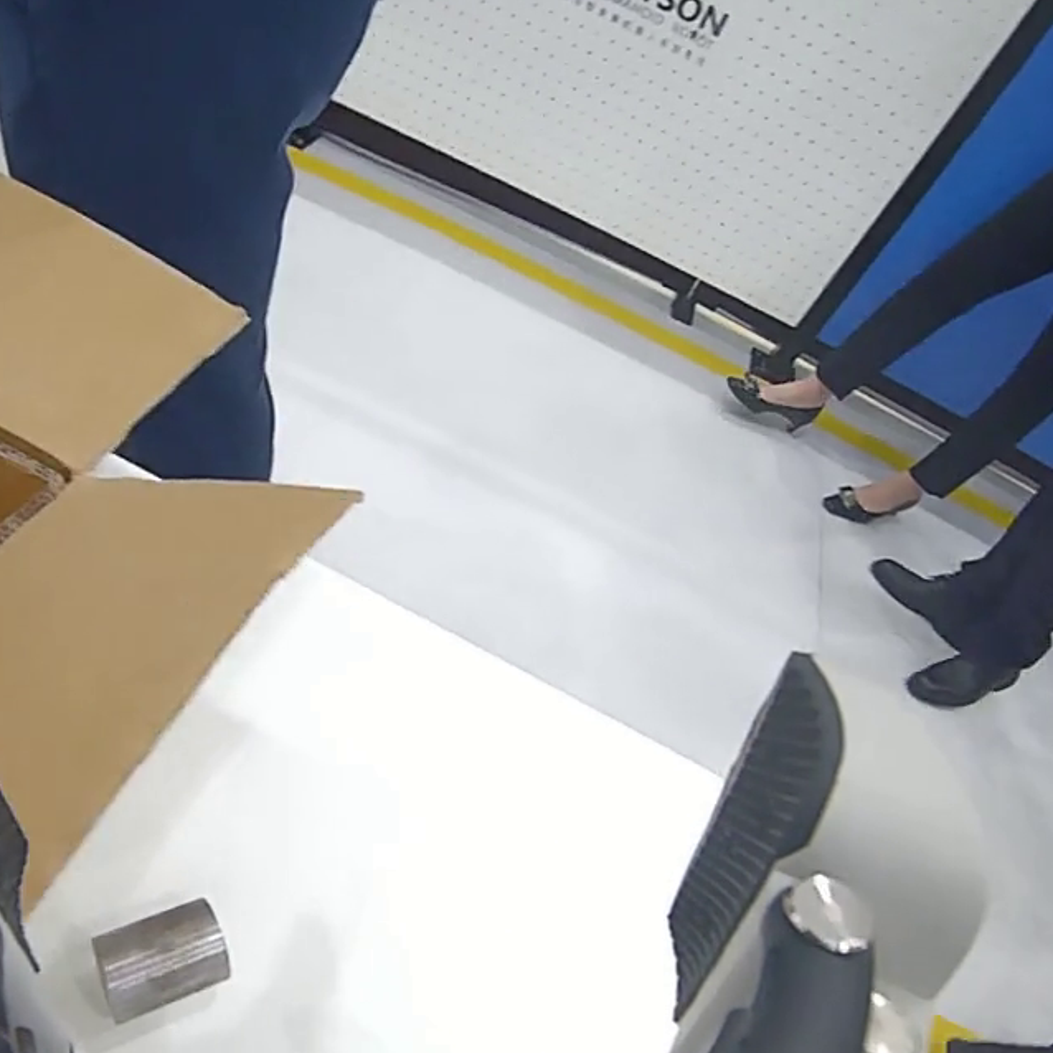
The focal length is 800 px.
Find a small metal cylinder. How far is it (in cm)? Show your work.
Location: (165, 956)
Edges: (145, 918), (176, 1001)
Apparent size = sqrt((176 - 145)^2 + (1001 - 918)^2) = 89 px
Real size ≈ 3.5 cm
Distance = focal length * real size / apparent size = 800 * 3.5 / 89 = 31.5 cm
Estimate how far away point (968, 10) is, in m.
1.51
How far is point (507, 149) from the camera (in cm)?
199.6
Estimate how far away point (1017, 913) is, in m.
1.26
